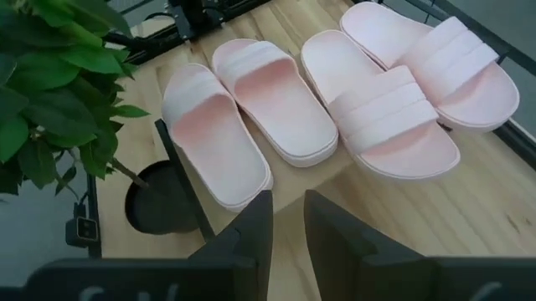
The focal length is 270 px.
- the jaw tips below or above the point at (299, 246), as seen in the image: above
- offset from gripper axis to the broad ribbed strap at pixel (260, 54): 1.9 cm to the left, then 5.0 cm up
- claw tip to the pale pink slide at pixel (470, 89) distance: 31.9 cm
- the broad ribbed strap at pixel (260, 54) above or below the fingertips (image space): above
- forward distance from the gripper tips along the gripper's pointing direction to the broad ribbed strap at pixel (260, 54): 28.9 cm
